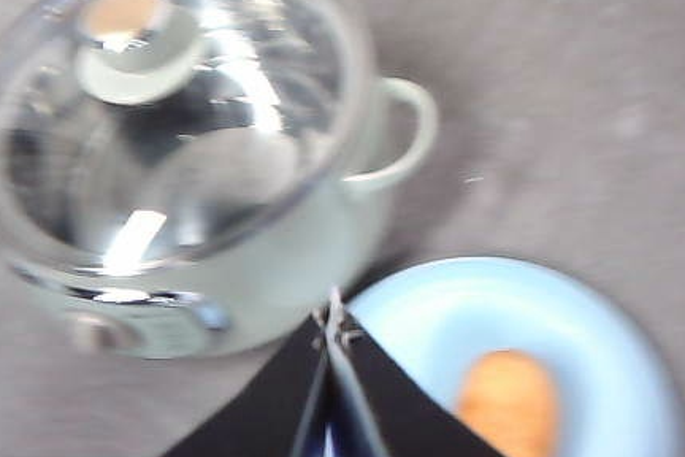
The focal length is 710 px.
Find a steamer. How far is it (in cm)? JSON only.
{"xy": [184, 146], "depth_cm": 53.3}
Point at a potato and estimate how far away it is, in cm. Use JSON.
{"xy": [512, 405], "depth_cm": 35.6}
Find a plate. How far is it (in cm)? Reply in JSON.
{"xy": [604, 360], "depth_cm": 40.7}
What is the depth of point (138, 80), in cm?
37.2
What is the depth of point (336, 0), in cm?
42.5
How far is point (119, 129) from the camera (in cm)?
50.2
